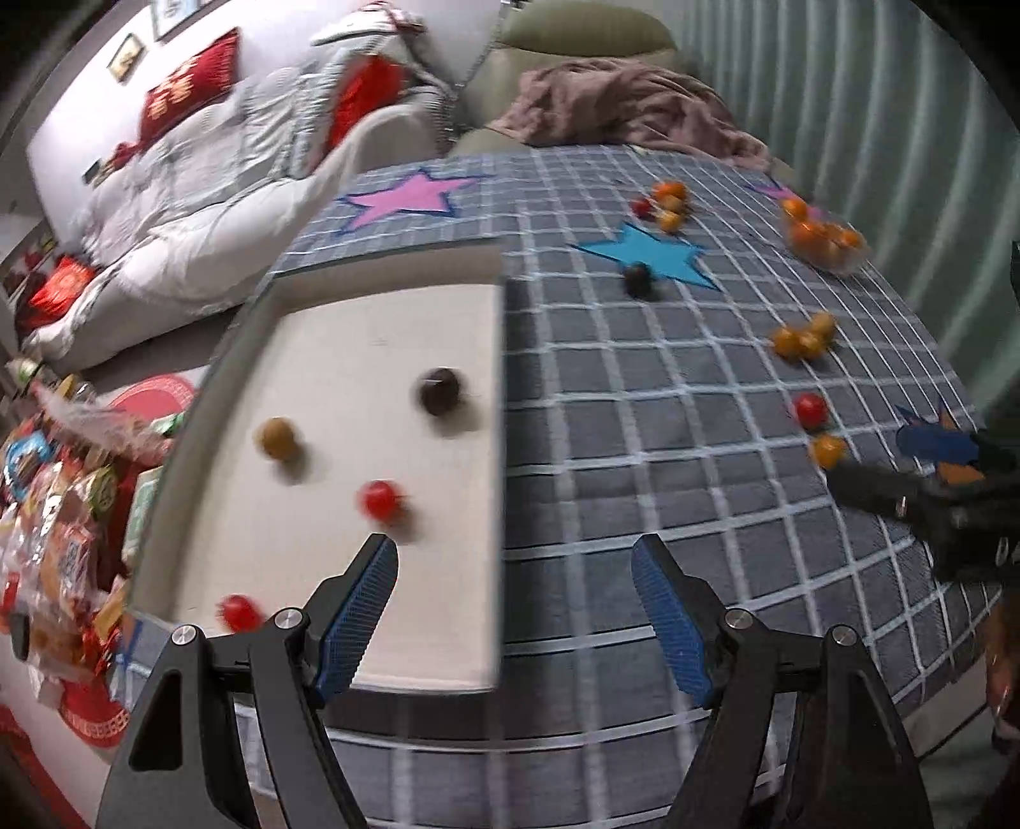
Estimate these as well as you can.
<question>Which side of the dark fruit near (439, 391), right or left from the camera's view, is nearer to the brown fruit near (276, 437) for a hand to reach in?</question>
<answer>left</answer>
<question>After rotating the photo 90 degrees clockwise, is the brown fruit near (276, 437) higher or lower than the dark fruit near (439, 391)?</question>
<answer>higher</answer>
